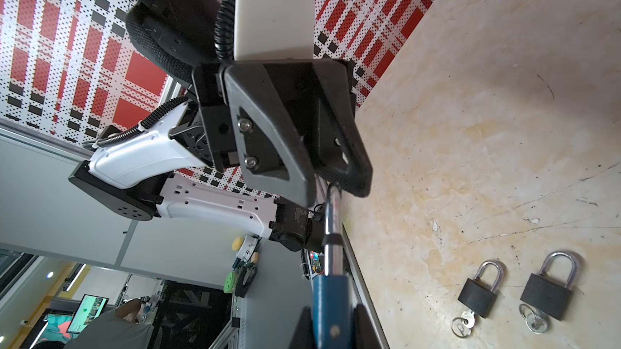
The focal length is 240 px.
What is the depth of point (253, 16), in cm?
13.0
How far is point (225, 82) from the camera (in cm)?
12.5
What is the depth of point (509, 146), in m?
0.316
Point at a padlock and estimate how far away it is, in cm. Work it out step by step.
Location: (544, 294)
Opposite edges: (539, 310), (567, 251)
Apparent size = √((567 - 539)² + (310 - 251)²) = 65 px
Real size ≈ 6.0 cm
Distance from the camera = focal length × real size / apparent size = 240 × 6.0 / 65 = 22.2 cm
